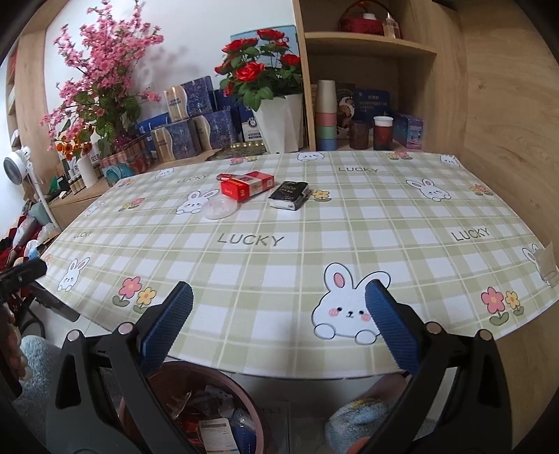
Q: How distant is pixel (449,121) from pixel (300,287)?
(1) 0.49 m (2) 0.34 m (3) 0.70 m
A: 3
Q: what is distance of pixel (449,121) to the camera
(1) 0.21 m (2) 1.01 m (3) 0.47 m (4) 2.20 m
A: 3
Q: i need the depth for pixel (207,348)
(1) 0.06 m (2) 0.17 m (3) 0.10 m
A: 2
Q: What's the depth of pixel (258,185) in this frame?
(1) 0.39 m (2) 0.69 m
A: 1
Q: I'd like the distance from the camera to pixel (376,303).
(1) 0.27 m (2) 0.10 m (3) 0.16 m (4) 0.06 m
A: 2
Q: distance from pixel (267,109) to pixel (207,348)?
(1) 0.40 m (2) 0.60 m
A: 2
